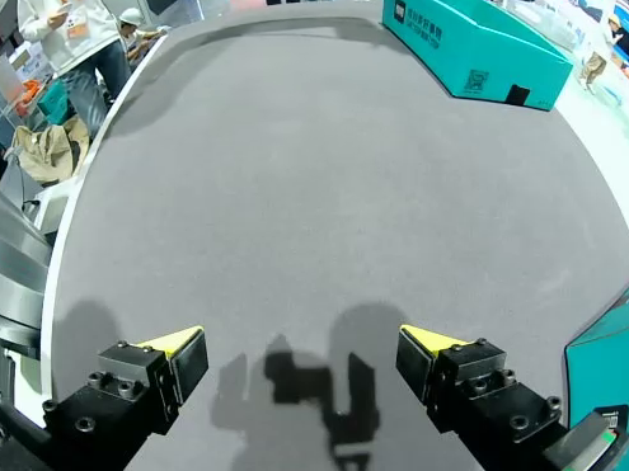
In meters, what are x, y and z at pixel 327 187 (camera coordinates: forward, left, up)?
(0.280, -0.013, 0.051)

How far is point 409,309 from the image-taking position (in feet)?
0.723

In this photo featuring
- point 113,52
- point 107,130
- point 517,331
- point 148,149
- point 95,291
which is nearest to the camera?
point 517,331

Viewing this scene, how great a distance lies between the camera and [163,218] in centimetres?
27.0

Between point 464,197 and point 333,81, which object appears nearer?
point 464,197

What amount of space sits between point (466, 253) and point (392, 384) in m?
0.146

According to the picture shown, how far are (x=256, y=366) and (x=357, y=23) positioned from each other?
2.393 ft

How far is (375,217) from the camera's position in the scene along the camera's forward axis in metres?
0.262

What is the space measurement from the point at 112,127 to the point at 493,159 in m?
0.635

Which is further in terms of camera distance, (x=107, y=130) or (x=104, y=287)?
(x=107, y=130)

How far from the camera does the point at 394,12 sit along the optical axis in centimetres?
43.4

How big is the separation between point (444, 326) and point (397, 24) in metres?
0.610

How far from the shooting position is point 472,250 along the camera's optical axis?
0.794 ft

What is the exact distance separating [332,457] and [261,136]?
1.160 feet

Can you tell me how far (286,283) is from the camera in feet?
0.771

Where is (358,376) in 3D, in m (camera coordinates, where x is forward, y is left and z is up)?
(0.197, -0.037, -0.115)

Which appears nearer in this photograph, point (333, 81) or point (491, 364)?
point (491, 364)

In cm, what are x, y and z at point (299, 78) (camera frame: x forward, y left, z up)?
(38.3, 2.2, 25.5)

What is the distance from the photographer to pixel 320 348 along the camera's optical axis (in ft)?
0.685

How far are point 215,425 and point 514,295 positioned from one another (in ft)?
1.016

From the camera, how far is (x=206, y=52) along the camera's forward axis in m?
0.468

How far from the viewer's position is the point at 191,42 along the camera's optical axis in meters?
0.520

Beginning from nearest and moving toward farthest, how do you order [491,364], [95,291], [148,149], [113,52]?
[491,364], [95,291], [148,149], [113,52]
